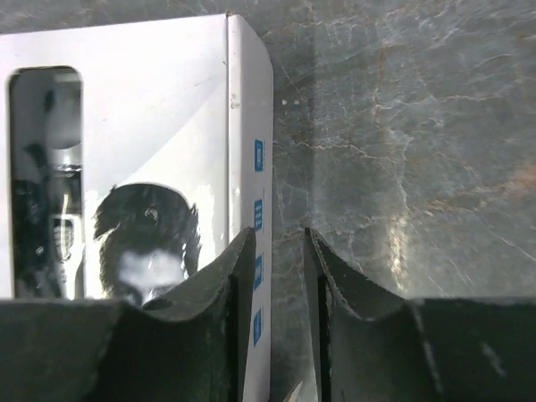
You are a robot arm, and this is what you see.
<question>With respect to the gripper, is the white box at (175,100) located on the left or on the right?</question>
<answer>Should be left.</answer>
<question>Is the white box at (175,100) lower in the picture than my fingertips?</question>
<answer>No.</answer>
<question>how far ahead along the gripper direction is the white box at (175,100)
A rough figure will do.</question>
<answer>5 centimeters more.</answer>
